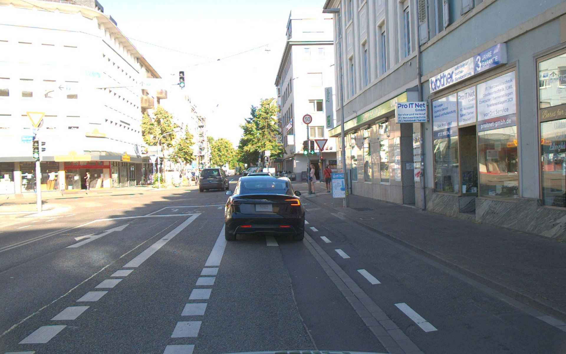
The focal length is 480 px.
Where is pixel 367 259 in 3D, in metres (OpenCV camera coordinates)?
(1.40, 1.42, 8.32)

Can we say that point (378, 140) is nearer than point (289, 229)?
No

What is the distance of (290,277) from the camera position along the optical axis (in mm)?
7222

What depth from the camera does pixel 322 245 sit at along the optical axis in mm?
10268

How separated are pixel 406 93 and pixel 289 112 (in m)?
48.4

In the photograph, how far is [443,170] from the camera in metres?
14.7

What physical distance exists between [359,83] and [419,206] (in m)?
9.44

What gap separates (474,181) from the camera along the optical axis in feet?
45.4

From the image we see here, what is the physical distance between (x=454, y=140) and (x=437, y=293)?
9.64m

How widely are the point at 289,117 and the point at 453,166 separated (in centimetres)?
5186

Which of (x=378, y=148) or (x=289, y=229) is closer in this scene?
(x=289, y=229)

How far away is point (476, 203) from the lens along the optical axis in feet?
40.5

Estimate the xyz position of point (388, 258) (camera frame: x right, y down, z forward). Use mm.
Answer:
(1755, 1394, 8279)

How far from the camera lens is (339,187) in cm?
1796

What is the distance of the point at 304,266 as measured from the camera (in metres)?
8.07

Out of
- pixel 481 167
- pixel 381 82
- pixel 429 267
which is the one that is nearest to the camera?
pixel 429 267

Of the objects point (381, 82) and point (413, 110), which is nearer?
point (413, 110)

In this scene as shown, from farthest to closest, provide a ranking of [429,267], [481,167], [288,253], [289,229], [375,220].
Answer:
[481,167] → [375,220] → [289,229] → [288,253] → [429,267]

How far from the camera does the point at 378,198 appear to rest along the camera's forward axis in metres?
21.0

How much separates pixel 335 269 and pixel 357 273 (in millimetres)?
491

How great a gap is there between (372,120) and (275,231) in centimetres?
1126

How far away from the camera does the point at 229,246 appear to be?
33.7 ft

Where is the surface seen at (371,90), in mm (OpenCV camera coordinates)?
(3792, -3598, 21406)
